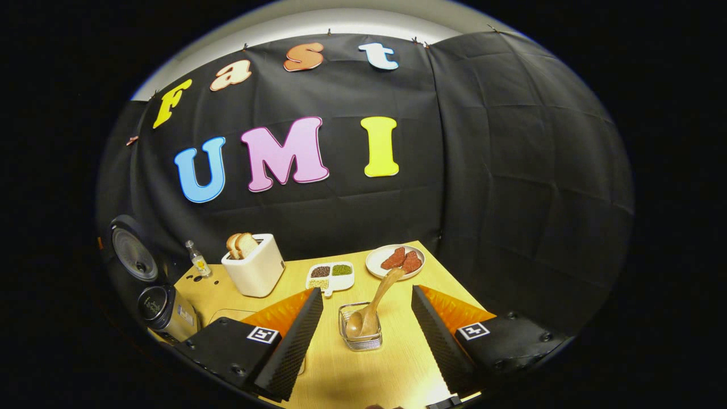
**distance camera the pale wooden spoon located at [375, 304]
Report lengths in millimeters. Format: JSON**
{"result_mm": 300}

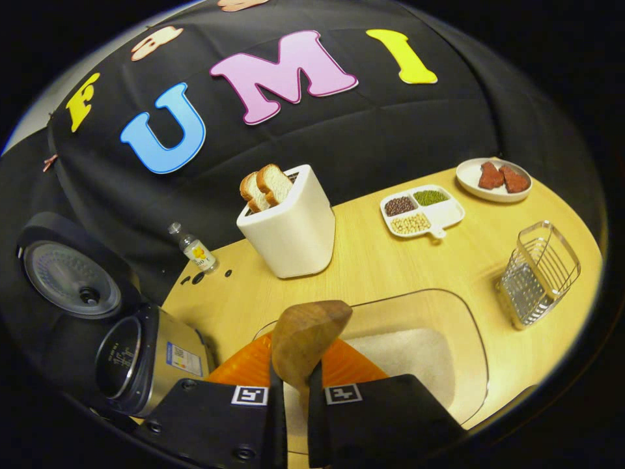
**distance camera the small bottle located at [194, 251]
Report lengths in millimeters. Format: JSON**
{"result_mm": 507}

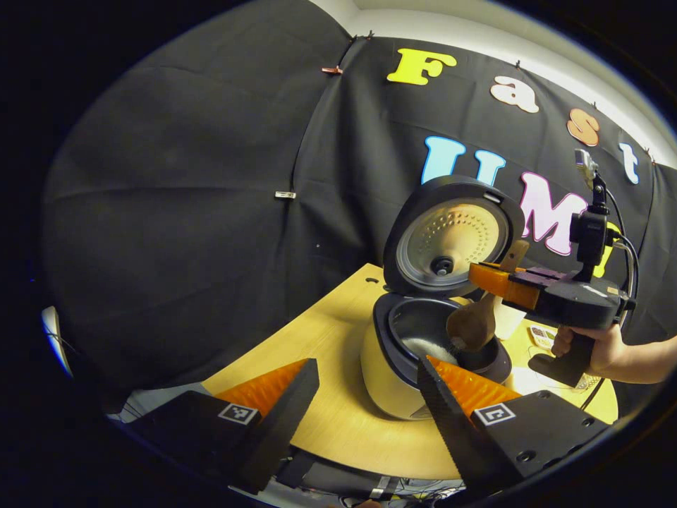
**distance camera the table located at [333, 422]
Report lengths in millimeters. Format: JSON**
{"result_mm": 258}

